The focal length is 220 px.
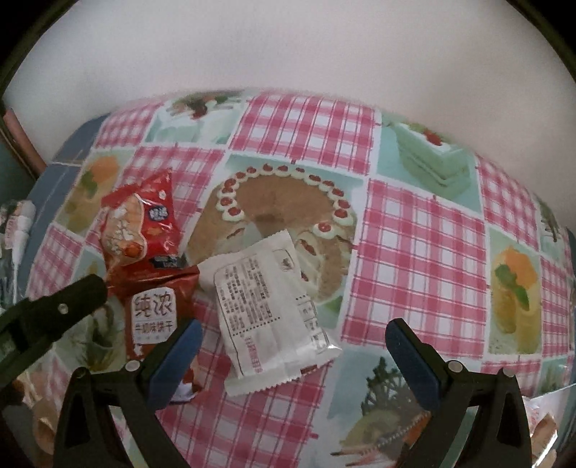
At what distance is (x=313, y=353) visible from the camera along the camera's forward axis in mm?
102

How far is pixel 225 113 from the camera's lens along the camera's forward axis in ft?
0.59

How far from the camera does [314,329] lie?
106mm

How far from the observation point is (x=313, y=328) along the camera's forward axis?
0.350ft

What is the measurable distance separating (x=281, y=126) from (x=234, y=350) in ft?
0.59

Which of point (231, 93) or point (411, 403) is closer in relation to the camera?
point (411, 403)

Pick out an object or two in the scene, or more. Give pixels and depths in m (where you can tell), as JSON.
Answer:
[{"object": "white packet", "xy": [270, 310], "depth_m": 0.111}, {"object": "puffy red packet", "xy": [144, 223], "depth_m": 0.124}, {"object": "flat red biscuit packet", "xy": [155, 313], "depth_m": 0.104}, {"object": "white wall", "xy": [288, 47]}]

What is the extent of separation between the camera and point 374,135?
16.8 centimetres

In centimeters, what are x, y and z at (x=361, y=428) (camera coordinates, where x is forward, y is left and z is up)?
(9.8, -4.2, -10.5)

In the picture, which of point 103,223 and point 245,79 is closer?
point 103,223

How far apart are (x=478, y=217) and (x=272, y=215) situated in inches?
7.27

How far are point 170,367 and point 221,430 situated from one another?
0.07m

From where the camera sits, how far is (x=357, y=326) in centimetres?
12.4

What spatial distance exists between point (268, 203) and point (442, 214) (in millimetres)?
141

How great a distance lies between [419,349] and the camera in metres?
0.07

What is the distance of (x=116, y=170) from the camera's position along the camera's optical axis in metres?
0.18

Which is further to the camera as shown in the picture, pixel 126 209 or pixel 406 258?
pixel 406 258

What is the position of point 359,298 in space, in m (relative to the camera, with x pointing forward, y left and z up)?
(0.130, -0.042, -0.027)
